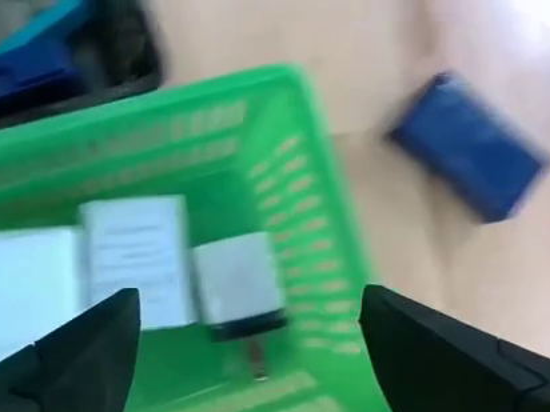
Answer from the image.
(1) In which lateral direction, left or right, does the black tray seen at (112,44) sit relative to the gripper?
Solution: Left.
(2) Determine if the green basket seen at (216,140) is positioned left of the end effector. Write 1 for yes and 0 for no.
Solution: 1
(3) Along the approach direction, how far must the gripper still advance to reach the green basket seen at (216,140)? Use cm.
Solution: Approximately 6.3 centimetres.
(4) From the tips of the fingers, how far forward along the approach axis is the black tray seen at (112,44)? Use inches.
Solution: Approximately 3.4 inches.
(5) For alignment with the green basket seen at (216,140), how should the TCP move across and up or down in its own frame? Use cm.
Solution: 1.2 centimetres left, then 3.3 centimetres up.
